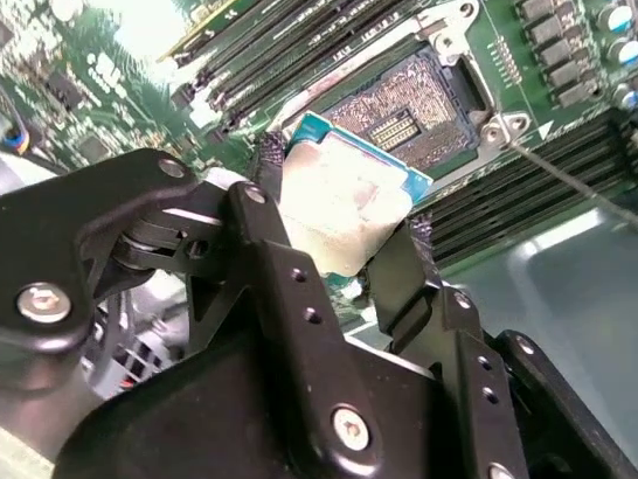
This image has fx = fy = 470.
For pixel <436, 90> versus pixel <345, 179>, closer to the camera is pixel <345, 179>.
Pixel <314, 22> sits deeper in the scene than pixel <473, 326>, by 6.8 centimetres.
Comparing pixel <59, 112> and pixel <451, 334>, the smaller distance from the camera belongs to pixel <451, 334>.
